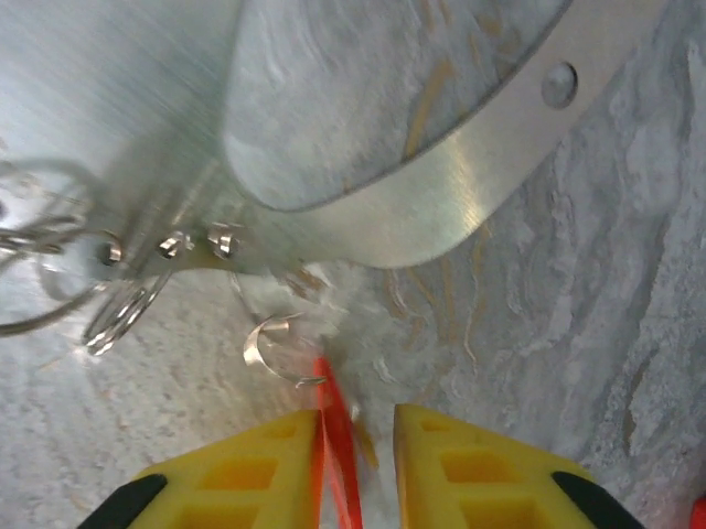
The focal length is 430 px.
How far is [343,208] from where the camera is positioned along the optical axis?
8.5 centimetres

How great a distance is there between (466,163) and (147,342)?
7.3 cm

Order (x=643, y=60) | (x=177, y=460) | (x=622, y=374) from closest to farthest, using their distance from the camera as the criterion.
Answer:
(x=177, y=460), (x=643, y=60), (x=622, y=374)

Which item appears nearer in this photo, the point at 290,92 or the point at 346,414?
the point at 290,92

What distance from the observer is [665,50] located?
0.094 m

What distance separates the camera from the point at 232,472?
72 millimetres

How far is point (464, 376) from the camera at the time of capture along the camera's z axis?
4.23 inches

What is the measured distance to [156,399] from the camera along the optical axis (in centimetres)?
8.7

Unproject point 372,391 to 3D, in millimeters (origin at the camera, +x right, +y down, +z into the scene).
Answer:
(4, 30, 101)

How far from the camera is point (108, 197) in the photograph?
7.3 centimetres

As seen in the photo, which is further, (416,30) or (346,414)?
(346,414)

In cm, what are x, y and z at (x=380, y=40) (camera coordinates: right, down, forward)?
(0.5, -4.0, 7.7)

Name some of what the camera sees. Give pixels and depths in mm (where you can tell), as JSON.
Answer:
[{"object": "small silver split ring", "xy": [277, 347]}, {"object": "broad polished metal plate", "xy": [408, 209], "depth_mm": 89}]

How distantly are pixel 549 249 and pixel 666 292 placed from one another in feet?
0.147

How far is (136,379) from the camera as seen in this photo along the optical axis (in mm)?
84

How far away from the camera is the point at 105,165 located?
0.071m

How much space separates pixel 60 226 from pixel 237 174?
0.031 meters

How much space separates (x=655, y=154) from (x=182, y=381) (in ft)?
0.392
